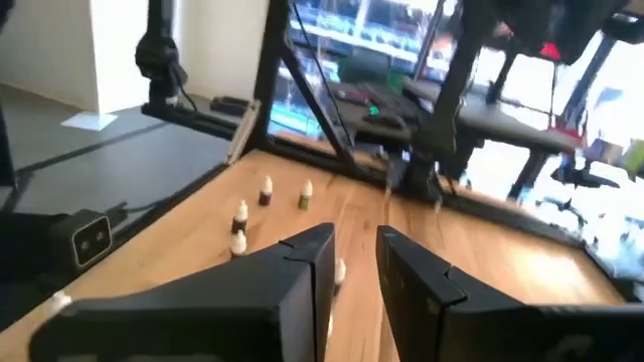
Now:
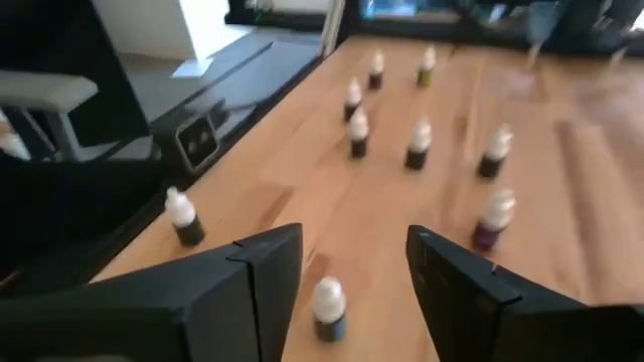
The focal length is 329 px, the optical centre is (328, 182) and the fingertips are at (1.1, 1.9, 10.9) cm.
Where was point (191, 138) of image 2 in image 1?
[86, 237]
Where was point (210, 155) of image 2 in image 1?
[102, 252]
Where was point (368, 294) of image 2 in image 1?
out of view
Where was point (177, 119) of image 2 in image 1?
[78, 219]
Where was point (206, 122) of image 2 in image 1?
[106, 222]
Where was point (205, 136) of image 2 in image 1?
[101, 235]
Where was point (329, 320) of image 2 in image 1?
out of view
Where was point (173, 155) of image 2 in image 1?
[64, 252]
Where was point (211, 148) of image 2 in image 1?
[104, 246]
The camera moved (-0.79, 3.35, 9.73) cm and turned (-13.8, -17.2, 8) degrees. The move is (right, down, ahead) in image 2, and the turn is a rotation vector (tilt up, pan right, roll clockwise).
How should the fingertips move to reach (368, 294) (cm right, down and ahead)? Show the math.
Same point in image 1: out of view, so can't triangulate
Estimated depth ≈ 21.3 cm
Right of the camera = (x − centre x) × depth / focal length = (368 − 328) × 21.3 / 329 = 2.6 cm
Down from the camera = (y − centre y) × depth / focal length = (294 − 182) × 21.3 / 329 = 7.3 cm
Offset = (right, down, depth) − fingertips = (2.6, 7.3, 21.3) − (1.1, 1.9, 10.9) = (1.5, 5.4, 10.4) cm
Would closing now pinch that exact spot? no
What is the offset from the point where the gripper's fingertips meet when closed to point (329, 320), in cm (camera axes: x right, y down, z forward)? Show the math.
Same point in image 1: out of view, so can't triangulate
Estimated depth ≈ 17.8 cm
Right of the camera = (x − centre x) × depth / focal length = (329 − 328) × 17.8 / 329 = 0.1 cm
Down from the camera = (y − centre y) × depth / focal length = (320 − 182) × 17.8 / 329 = 7.5 cm
Offset = (right, down, depth) − fingertips = (0.1, 7.5, 17.8) − (1.1, 1.9, 10.9) = (-1.0, 5.6, 6.9) cm
Would closing now pinch that exact spot? no
